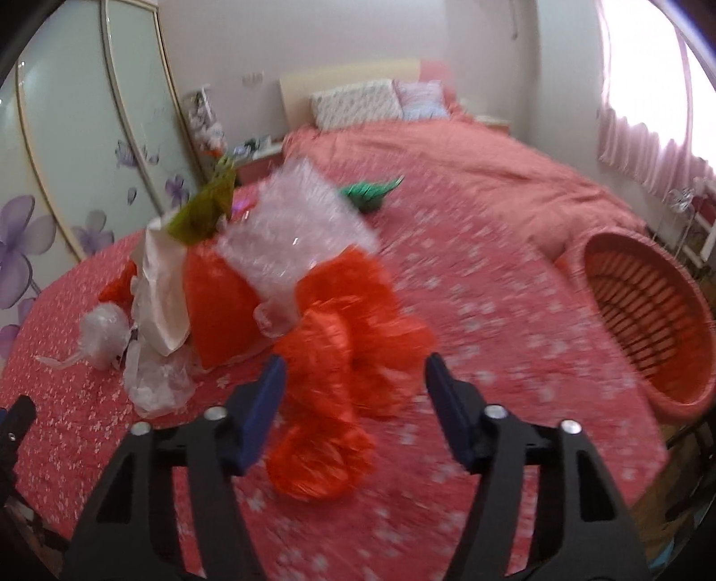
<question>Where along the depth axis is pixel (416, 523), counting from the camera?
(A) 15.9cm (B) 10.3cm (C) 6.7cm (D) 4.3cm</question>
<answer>B</answer>
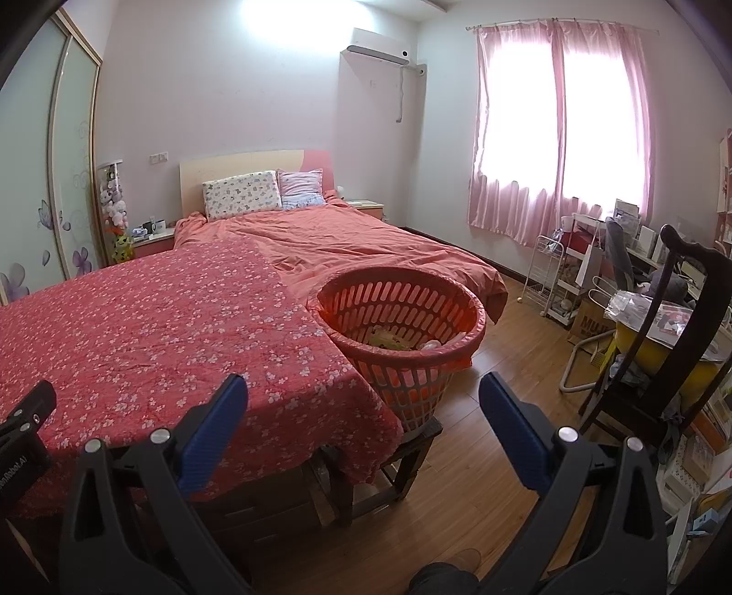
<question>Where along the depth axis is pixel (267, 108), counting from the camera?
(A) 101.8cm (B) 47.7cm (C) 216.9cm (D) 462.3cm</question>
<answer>C</answer>
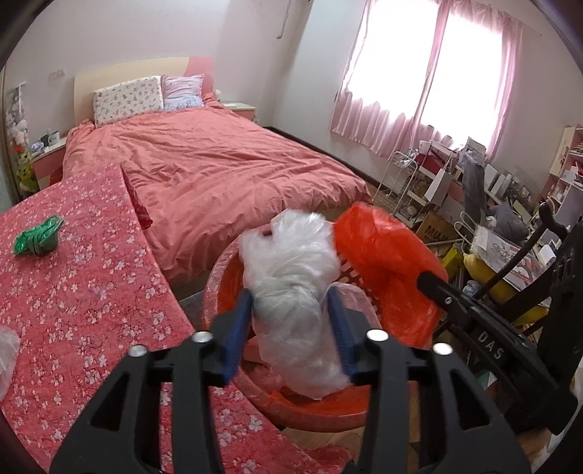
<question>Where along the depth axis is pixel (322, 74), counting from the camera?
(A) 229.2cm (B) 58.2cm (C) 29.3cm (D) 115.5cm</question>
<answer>A</answer>
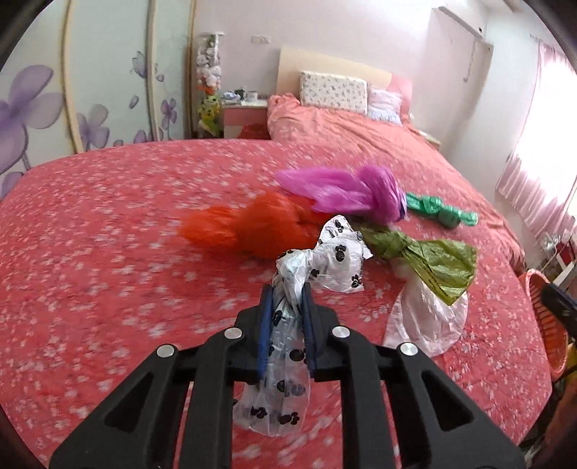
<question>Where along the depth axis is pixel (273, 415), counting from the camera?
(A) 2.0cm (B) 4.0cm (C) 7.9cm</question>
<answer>C</answer>
